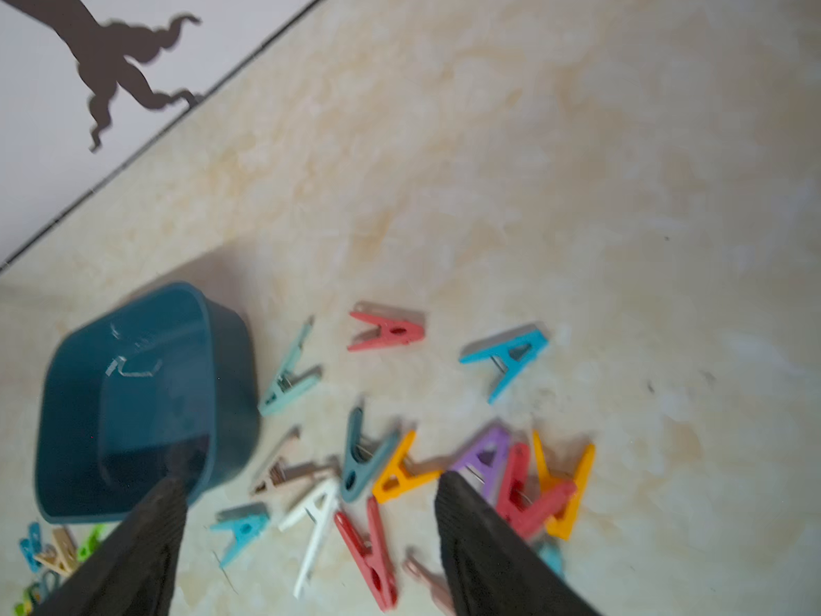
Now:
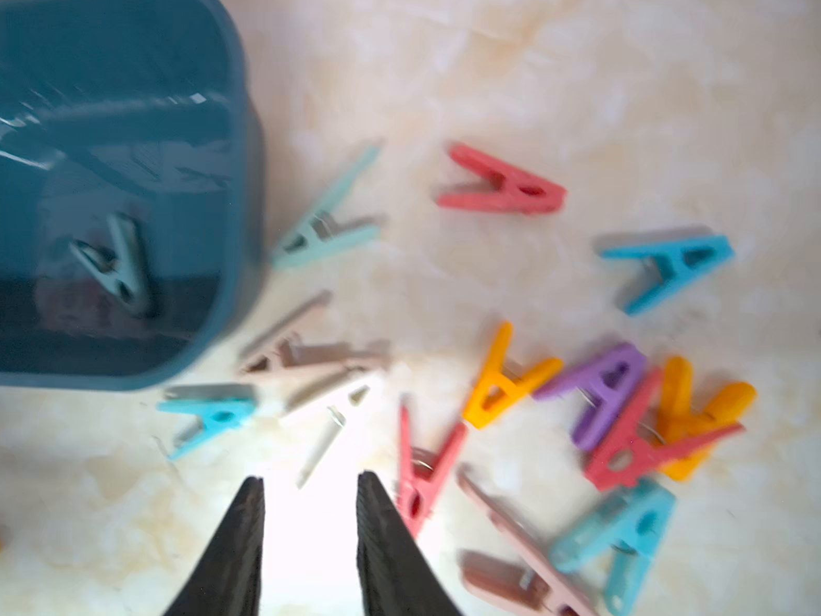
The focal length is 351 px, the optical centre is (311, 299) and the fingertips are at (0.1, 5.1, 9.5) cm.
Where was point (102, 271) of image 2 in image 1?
[177, 435]
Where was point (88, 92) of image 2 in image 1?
[162, 331]
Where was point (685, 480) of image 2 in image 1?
[570, 537]
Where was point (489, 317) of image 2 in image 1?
[399, 423]
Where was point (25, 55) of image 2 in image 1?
[131, 326]
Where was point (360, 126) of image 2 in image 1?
[300, 310]
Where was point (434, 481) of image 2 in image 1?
[376, 558]
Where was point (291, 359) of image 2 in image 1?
[281, 478]
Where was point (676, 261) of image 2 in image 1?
[505, 358]
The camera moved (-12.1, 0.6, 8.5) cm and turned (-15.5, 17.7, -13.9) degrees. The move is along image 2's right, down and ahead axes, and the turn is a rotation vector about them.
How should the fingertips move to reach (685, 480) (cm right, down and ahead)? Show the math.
Match in image 1: (570, 537)
Lens distortion: small
Without the rotation = (570, 537) rotated by (15.5, -17.7, 13.9) degrees = (373, 427)
Shift in x = 373 - 685 = -312 px
Pixels from centre = 373 - 311 = 62 px
Depth = (focal length · move right - pixels from centre · move ahead) / shift = (351 · (-12.1) - 62 · 8.5) / (-312) = (-4247.1 - 527) / (-312) = -4774.1 / (-312) = 15.3 cm
Right of the camera ≈ 16.4 cm
Down from the camera ≈ 7.4 cm
From the fingertips = (right, down, depth) - fingertips = (16.4, 7.4, 15.3) - (0.1, 5.1, 9.5) = (16.3, 2.3, 5.8) cm
If I closed now, would that point be between the fingertips? no
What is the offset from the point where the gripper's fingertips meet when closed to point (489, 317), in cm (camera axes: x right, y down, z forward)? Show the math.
Match in image 1: (399, 423)
Lens distortion: small
Without the rotation = (399, 423) rotated by (15.5, -17.7, 13.9) degrees = (269, 326)
Shift in x = 269 - 489 = -220 px
Pixels from centre = 269 - 311 = -42 px
Depth = (focal length · move right - pixels from centre · move ahead) / shift = (351 · (-12.1) - (-42) · 8.5) / (-220) = (-4247.1 - (-357)) / (-220) = -3890.1 / (-220) = 17.7 cm
Right of the camera = (x - centre x) · depth / focal length = (489 - 311) · 17.7 / 351 = 9.0 cm
Down from the camera = (y - centre y) · depth / focal length = (317 - 299) · 17.7 / 351 = 0.9 cm
From the fingertips = (right, down, depth) - fingertips = (9.0, 0.9, 17.7) - (0.1, 5.1, 9.5) = (8.9, -4.2, 8.2) cm
If I closed now, would that point be between the fingertips? no
